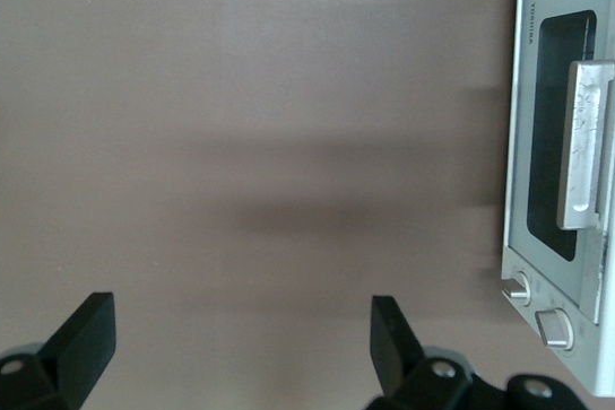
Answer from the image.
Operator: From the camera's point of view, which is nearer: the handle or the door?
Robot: handle
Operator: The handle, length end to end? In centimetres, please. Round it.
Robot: 13
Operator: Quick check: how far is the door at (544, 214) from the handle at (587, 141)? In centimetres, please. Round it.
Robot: 13
